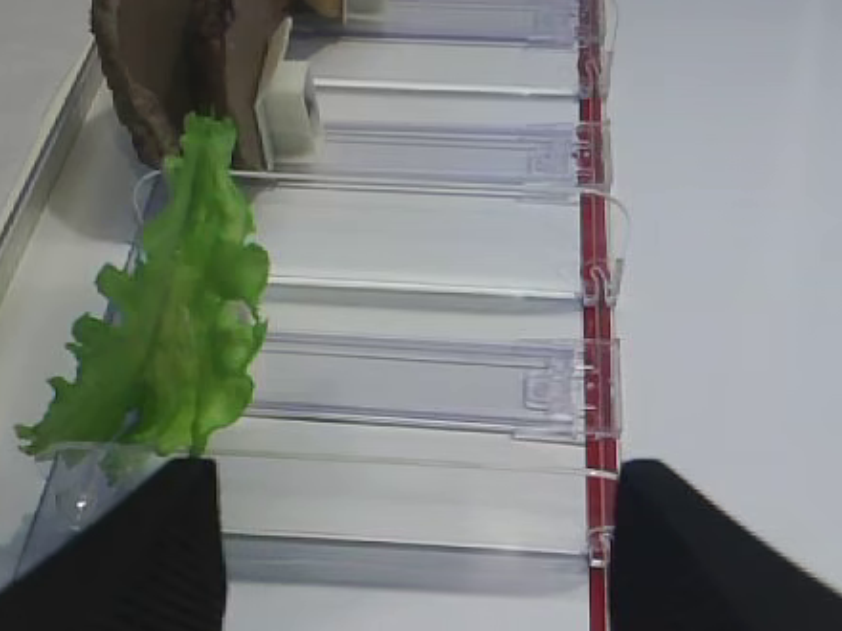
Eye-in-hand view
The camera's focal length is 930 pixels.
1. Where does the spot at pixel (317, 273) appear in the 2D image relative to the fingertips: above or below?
In the 2D image, the spot at pixel (317, 273) is above the fingertips.
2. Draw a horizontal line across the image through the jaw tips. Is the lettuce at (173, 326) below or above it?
In the image, the lettuce at (173, 326) is above the jaw tips.
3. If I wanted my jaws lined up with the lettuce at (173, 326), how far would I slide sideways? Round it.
6 cm to the left, more or less.
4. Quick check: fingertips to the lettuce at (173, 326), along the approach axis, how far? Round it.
The lettuce at (173, 326) is 12 cm ahead.
